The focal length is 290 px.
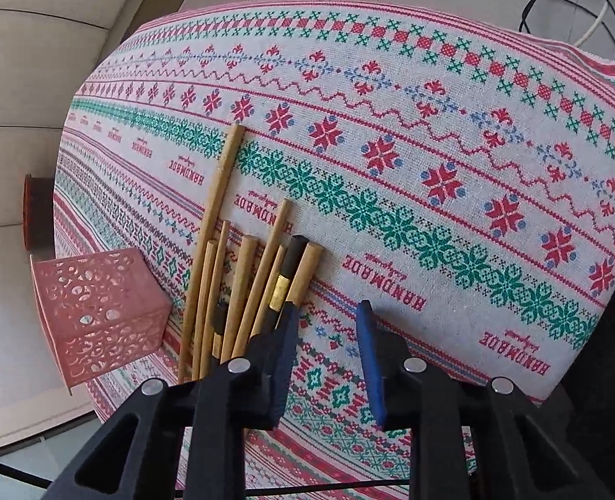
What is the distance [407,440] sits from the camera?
12.4 centimetres

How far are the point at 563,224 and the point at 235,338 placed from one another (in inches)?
7.02

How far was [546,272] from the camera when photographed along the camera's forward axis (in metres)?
0.085

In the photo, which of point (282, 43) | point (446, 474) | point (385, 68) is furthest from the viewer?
point (282, 43)

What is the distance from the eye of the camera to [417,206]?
10.9 cm

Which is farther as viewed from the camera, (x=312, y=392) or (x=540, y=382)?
(x=312, y=392)

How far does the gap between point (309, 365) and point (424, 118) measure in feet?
0.430

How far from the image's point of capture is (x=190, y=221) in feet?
0.581

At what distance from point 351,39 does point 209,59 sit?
0.101m

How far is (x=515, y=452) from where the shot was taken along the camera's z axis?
41 millimetres

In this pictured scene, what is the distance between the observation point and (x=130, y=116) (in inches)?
8.26

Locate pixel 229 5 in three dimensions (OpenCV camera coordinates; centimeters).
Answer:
(-6.0, -17.4, 14.8)

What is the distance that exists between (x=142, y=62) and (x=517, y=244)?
31.6cm

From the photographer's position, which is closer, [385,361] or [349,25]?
[385,361]

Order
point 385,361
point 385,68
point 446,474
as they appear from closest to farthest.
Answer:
point 446,474 → point 385,361 → point 385,68

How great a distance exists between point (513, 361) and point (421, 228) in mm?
73

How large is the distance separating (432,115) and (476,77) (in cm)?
2.7

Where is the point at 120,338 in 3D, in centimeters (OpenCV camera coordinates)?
(-13.4, 6.4, 16.8)

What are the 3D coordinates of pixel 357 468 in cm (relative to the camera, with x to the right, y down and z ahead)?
(2.9, 13.8, 14.2)

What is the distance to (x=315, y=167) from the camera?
0.128 meters

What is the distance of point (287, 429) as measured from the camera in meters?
0.164

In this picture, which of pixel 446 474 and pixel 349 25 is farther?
pixel 349 25

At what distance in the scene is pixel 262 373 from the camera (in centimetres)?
7.8
